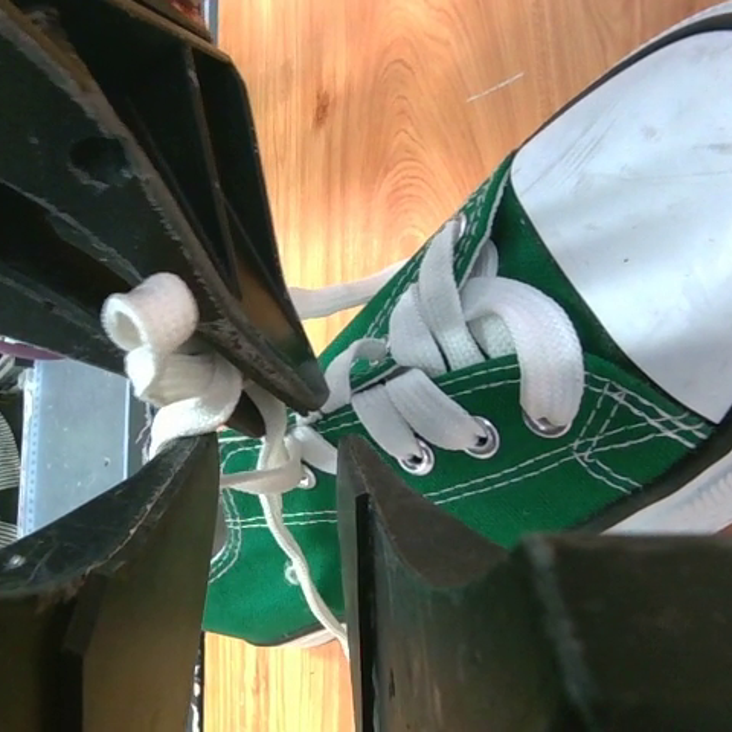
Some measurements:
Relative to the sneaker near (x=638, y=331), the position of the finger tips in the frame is lower.
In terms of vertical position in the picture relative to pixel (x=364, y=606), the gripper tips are further up.
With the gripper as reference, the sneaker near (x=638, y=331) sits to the right.
